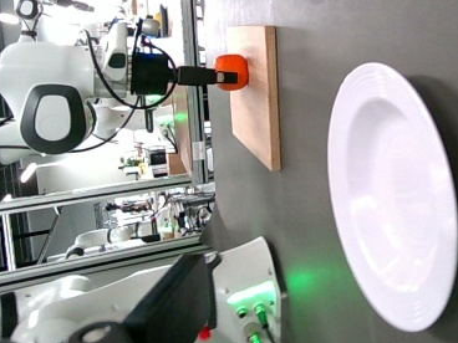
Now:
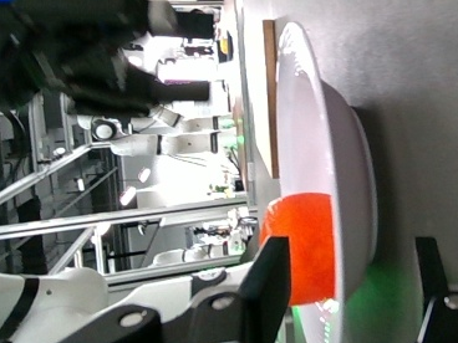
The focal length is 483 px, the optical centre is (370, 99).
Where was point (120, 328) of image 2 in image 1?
on the gripper
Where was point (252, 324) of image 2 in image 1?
on the gripper
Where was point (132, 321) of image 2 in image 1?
on the gripper
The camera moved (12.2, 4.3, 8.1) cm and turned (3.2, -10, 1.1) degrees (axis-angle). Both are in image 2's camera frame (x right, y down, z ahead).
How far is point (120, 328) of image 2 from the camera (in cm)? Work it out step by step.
Match in image 1: it moves with the camera, so can't triangulate
Depth ≈ 10.7 cm
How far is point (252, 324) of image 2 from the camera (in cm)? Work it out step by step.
Match in image 1: it moves with the camera, so can't triangulate
Depth ≈ 12.8 cm
